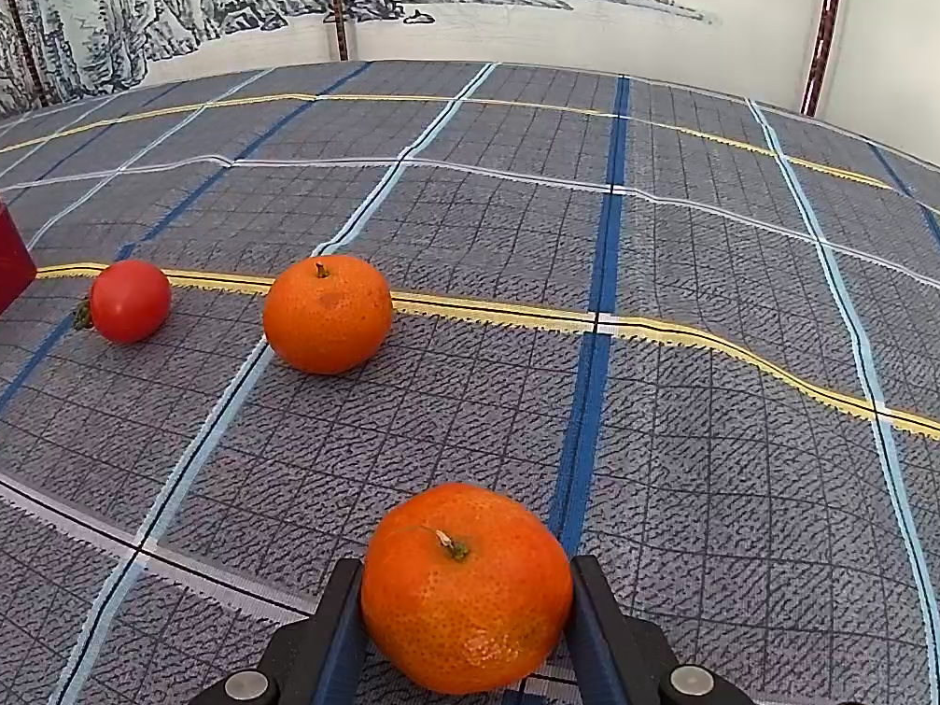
**Question:** Does the tangerine at <467, 588> fit in 4.9 cm of space side to side?
**Answer:** yes

**Question:** Could you estimate how far the tangerine at <467, 588> is from the camera?
**Answer:** around 9.5 cm

**Question:** For this image, determine the depth of the small tomato at <128, 301>.
**Answer:** around 17.2 cm

